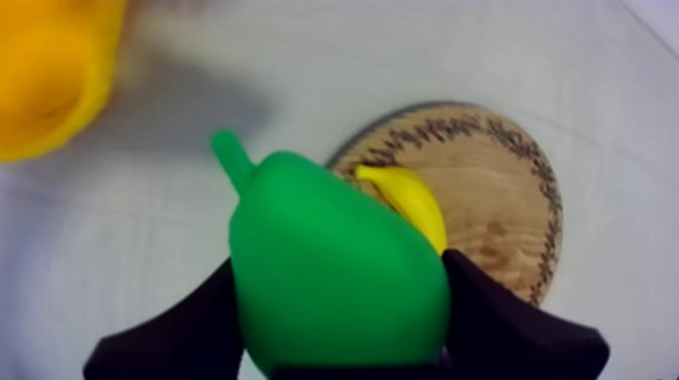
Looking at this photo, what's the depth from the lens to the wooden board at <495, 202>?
~404 millimeters
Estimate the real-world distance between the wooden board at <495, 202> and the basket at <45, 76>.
~469 millimeters
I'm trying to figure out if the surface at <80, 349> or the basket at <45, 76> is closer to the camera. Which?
the basket at <45, 76>
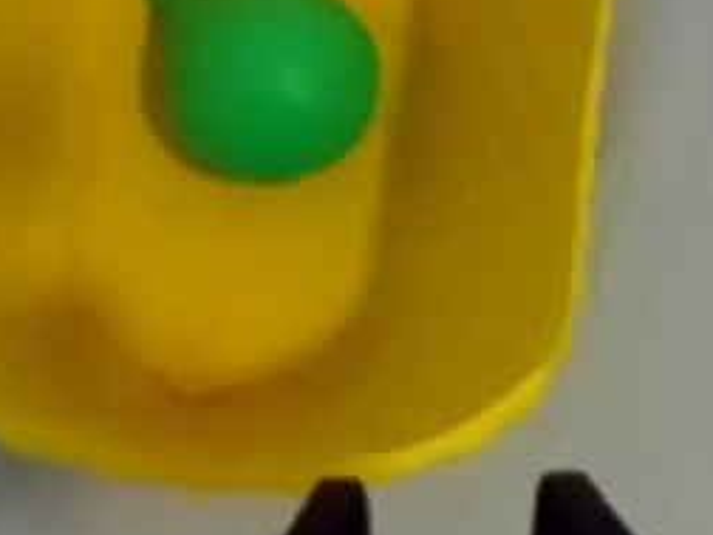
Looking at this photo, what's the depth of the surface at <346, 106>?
~362 millimeters
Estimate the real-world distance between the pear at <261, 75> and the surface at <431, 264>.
~84 millimeters
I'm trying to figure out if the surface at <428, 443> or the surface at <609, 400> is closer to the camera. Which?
the surface at <428, 443>
